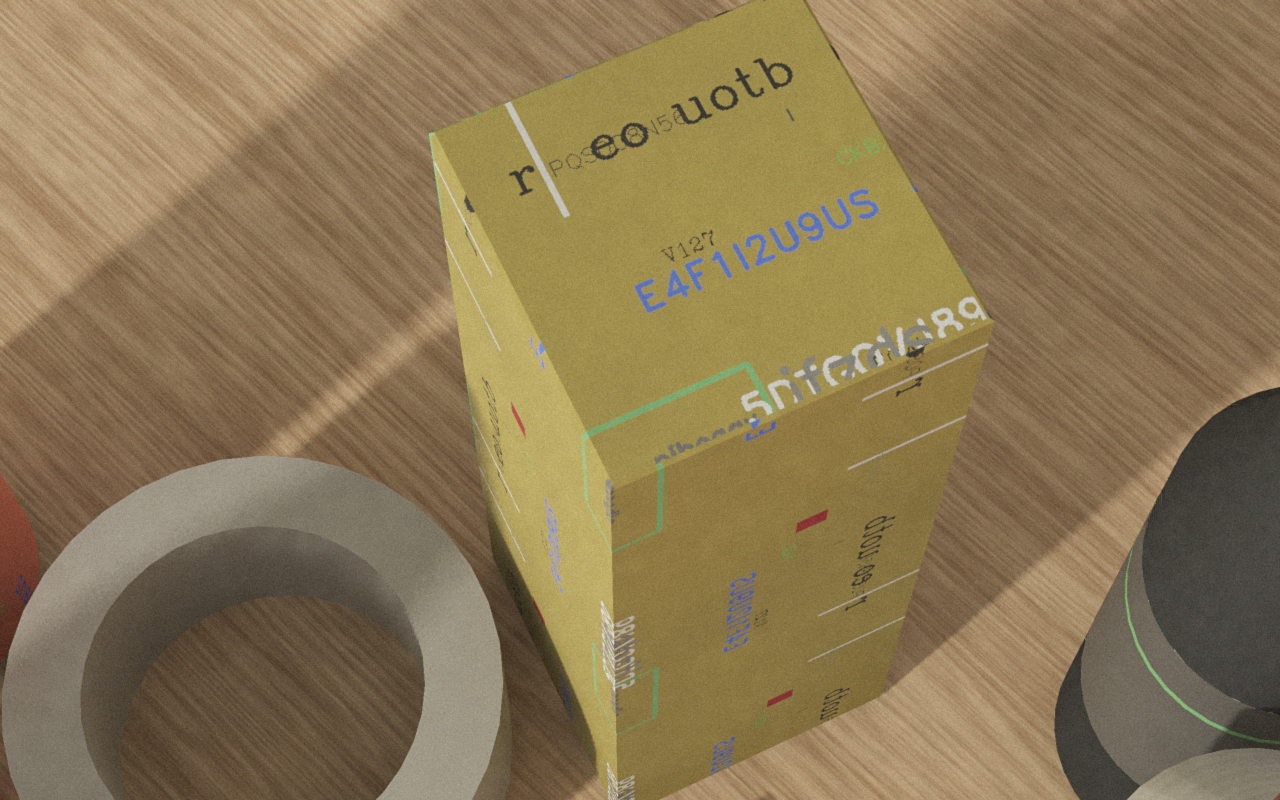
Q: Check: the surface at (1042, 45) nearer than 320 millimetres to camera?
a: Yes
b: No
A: b: No
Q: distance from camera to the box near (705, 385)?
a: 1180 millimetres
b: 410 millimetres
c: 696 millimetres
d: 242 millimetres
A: b: 410 millimetres
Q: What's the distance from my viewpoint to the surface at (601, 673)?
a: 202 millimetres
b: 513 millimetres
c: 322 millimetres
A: b: 513 millimetres
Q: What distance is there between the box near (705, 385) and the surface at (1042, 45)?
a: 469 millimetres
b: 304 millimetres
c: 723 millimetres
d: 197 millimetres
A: b: 304 millimetres
